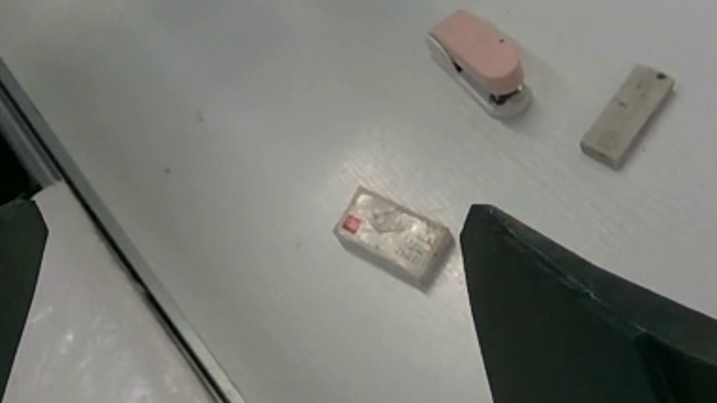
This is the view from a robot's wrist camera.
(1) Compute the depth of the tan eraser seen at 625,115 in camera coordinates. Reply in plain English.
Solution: Somewhere near 14.6in.
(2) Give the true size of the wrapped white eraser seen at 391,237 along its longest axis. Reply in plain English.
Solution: It measures roughly 2.2in.
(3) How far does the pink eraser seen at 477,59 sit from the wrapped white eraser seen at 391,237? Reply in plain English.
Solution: About 4.1in, straight-line.
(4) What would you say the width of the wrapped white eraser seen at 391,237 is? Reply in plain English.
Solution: About 1.3in across.
